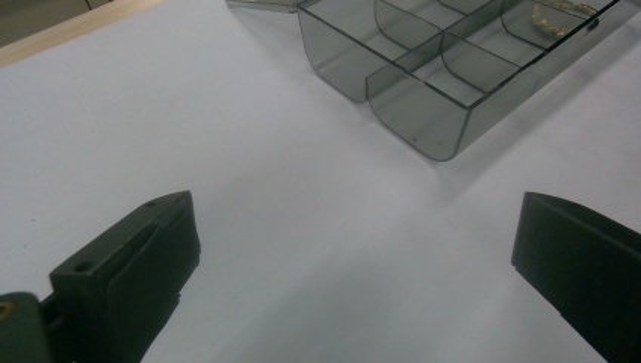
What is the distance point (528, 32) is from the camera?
0.219m

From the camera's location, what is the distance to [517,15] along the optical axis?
22.9 centimetres

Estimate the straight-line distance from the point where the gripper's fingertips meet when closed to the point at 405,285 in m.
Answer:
0.051

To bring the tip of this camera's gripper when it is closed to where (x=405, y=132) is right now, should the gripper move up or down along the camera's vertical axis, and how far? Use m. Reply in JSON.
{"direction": "up", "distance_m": 0.034}

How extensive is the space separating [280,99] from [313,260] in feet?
0.363

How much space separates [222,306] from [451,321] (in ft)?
0.311

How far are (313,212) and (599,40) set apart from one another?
200 mm

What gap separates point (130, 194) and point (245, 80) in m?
0.103

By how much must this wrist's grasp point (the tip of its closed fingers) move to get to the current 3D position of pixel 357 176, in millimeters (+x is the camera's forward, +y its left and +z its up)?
(58, -10, 10)

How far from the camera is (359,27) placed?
244 mm

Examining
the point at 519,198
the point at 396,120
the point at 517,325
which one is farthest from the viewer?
the point at 396,120

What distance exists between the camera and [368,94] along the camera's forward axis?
0.183 meters

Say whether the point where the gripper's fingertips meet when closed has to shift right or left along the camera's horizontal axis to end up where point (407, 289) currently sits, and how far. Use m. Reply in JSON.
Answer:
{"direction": "right", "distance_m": 0.027}

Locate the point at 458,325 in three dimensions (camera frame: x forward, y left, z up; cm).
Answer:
(12.8, -5.4, -5.6)

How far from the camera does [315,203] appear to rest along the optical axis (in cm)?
16.6

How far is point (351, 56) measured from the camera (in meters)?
0.173

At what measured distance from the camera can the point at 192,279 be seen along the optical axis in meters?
0.150

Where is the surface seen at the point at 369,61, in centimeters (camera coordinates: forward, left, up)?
(16.2, -2.4, 6.0)

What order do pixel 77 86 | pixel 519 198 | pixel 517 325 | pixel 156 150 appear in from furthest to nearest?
pixel 77 86
pixel 156 150
pixel 519 198
pixel 517 325

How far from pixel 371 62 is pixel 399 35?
82 mm

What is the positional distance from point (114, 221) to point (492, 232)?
7.41 inches

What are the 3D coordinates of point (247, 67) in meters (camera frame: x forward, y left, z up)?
(0.234, 0.053, 0.082)

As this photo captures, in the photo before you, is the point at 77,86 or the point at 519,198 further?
the point at 77,86

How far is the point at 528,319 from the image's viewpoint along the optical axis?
126 millimetres

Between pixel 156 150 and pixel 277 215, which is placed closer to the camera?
pixel 277 215

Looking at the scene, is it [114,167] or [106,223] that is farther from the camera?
[114,167]

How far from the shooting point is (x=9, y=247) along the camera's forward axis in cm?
17.0
